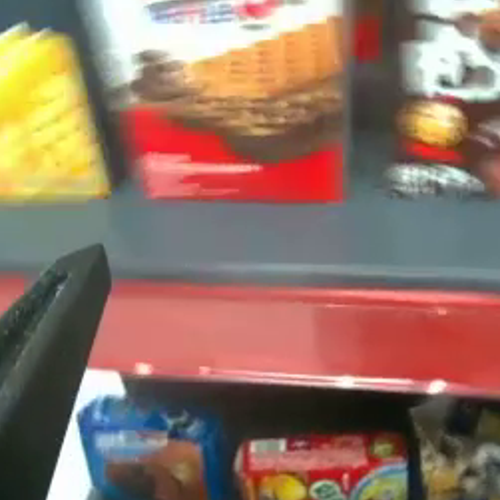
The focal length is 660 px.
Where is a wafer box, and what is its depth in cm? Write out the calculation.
Position in the image: (222, 64)
Edge pixels: (104, 72), (345, 72)
Size in the image = 345 - 104 = 241 px
Physical size ≈ 10.3 cm
Depth = focal length · physical size / size in the image = 660 · 10.3 / 241 = 28.2 cm
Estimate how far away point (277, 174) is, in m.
0.300
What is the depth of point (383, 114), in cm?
29.5
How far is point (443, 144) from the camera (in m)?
0.290
